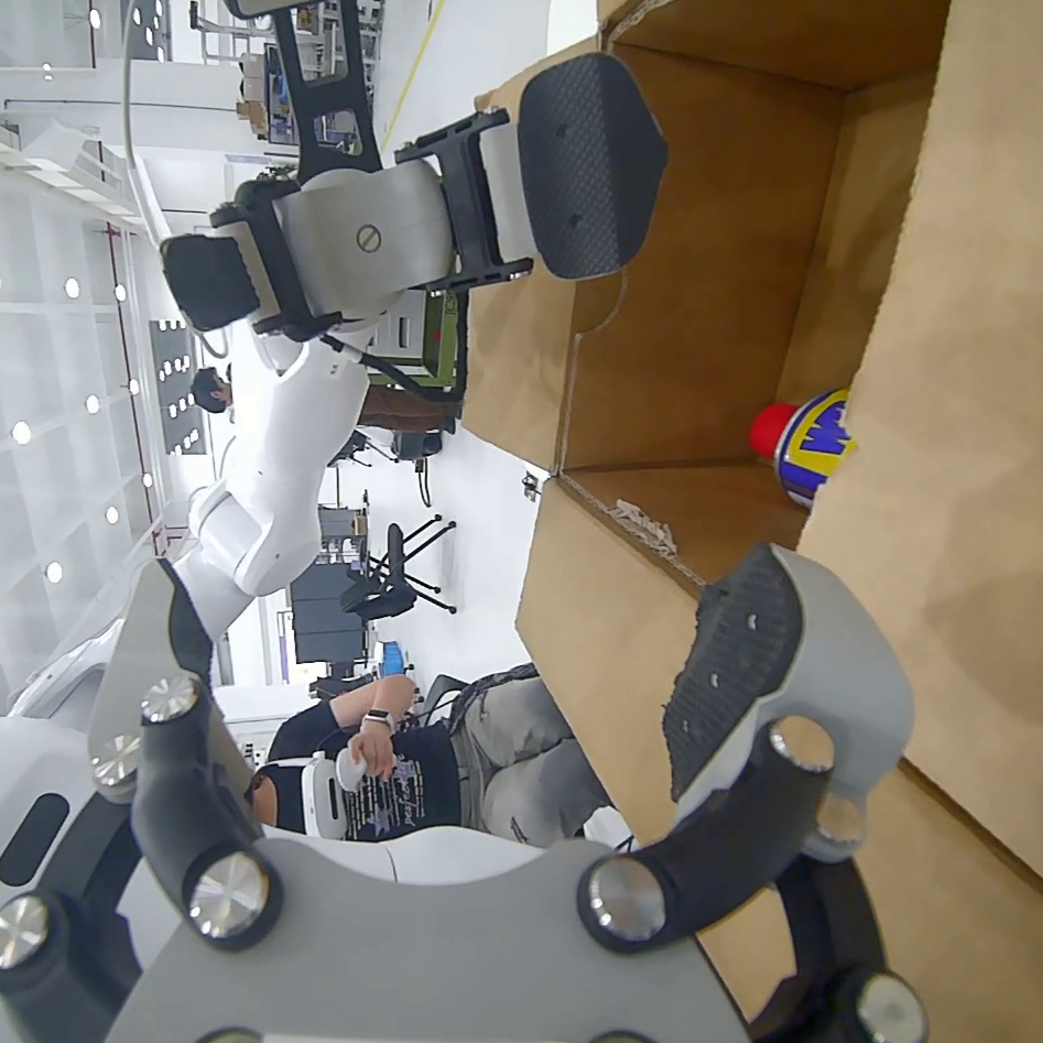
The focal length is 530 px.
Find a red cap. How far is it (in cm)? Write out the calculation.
Position in the image: (773, 420)
Endpoints: (757, 453), (781, 403)
Span in pixels = √((781 − 757)² + (453 − 403)²) = 55 px
True span ≈ 3.1 cm
Distance = focal length × true span / span in pixels = 530 × 3.1 / 55 = 29.9 cm
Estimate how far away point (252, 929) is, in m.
0.05
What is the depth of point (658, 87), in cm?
26.5
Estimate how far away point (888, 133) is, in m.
0.25
